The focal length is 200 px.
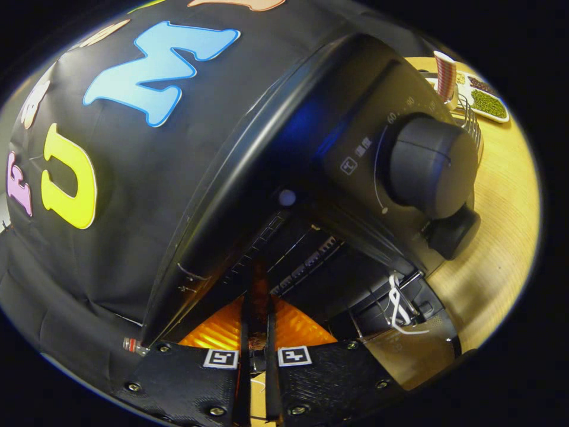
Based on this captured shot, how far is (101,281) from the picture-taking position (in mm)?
417

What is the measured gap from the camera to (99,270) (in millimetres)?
400

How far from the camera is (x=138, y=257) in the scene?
0.426 metres

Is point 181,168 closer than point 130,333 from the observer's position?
Yes

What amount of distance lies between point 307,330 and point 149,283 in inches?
24.97

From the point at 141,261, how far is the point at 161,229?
173 mm

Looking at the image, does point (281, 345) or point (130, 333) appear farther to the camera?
point (130, 333)

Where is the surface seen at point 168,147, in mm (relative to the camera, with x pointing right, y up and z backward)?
(-231, 158, -314)

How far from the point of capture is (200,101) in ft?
0.931

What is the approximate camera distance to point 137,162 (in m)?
0.308

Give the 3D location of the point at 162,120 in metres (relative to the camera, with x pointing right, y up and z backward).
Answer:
(-0.237, 0.222, -0.283)

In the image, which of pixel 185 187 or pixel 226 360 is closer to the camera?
pixel 226 360

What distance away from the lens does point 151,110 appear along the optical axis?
0.863 ft

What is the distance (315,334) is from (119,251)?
0.604 metres

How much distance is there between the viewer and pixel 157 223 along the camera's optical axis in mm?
392

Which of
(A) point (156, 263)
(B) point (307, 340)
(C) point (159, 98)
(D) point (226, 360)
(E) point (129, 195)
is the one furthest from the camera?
(A) point (156, 263)

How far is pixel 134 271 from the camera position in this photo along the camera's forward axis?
17.33 inches

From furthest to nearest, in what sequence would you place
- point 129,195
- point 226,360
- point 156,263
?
point 156,263 > point 129,195 > point 226,360

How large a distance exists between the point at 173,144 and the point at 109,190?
225mm

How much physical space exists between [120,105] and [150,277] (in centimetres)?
57.3

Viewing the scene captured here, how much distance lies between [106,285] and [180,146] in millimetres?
668

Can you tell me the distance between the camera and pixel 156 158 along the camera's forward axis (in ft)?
1.042

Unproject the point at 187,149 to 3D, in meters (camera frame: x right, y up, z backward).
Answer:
(-0.191, 0.151, -0.327)
